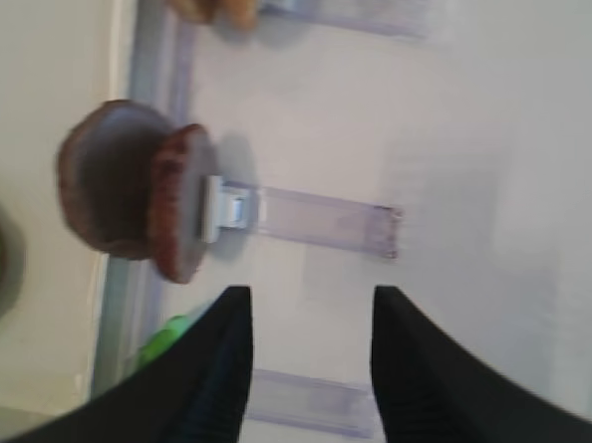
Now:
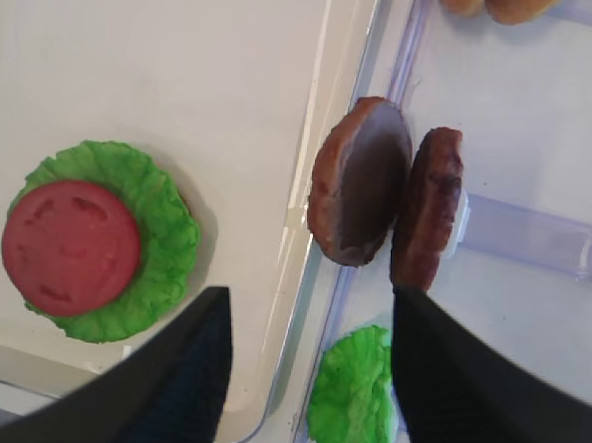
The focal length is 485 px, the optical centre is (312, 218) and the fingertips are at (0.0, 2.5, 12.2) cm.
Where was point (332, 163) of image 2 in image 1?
[65, 160]
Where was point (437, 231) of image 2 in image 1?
[164, 212]
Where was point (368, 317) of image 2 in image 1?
[182, 313]
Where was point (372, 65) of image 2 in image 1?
[155, 77]
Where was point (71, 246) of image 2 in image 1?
out of view
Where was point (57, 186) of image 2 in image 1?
out of view
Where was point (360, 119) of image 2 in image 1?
[93, 120]
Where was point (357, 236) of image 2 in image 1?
[127, 229]
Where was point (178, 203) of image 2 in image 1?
out of view
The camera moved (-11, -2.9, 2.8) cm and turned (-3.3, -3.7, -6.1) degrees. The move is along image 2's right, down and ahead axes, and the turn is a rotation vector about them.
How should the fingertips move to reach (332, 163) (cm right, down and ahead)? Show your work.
Match in image 1: (65, 160)
Lens distortion: small
Corrected for the turn = (65, 160) rotated by (3.3, 3.7, 6.1) degrees = (110, 110)
Parallax in x = 110 - 332 = -222 px
Pixels from centre = 110 - 312 = -202 px
Depth = (focal length * move right - pixels from centre * move ahead) / parallax = (485 * (-11) - (-202) * 2.8) / (-222) = (-5335 - (-565.6)) / (-222) = -4769.4 / (-222) = 21.5 cm
Right of the camera = (x - centre x) * depth / focal length = (332 - 312) * 21.5 / 485 = 0.9 cm
Down from the camera = (y - centre y) * depth / focal length = (163 - 218) * 21.5 / 485 = -2.4 cm
From the fingertips = (right, down, depth) - fingertips = (0.9, -2.4, 21.5) - (0.0, 2.5, 12.2) = (0.9, -4.9, 9.3) cm
Would the fingertips close on that exact spot? no
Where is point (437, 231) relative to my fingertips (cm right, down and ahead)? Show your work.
Match in image 1: (164, 212)
Lens distortion: small
Corrected for the turn = (164, 212) rotated by (3.3, 3.7, 6.1) degrees = (200, 171)
Parallax in x = 200 - 437 = -237 px
Pixels from centre = 200 - 312 = -112 px
Depth = (focal length * move right - pixels from centre * move ahead) / parallax = (485 * (-11) - (-112) * 2.8) / (-237) = (-5335 - (-313.6)) / (-237) = -5021.4 / (-237) = 21.2 cm
Right of the camera = (x - centre x) * depth / focal length = (437 - 312) * 21.2 / 485 = 5.5 cm
Down from the camera = (y - centre y) * depth / focal length = (231 - 218) * 21.2 / 485 = 0.6 cm
From the fingertips = (right, down, depth) - fingertips = (5.5, 0.6, 21.2) - (0.0, 2.5, 12.2) = (5.5, -1.9, 9.0) cm
Would the fingertips close on that exact spot? no
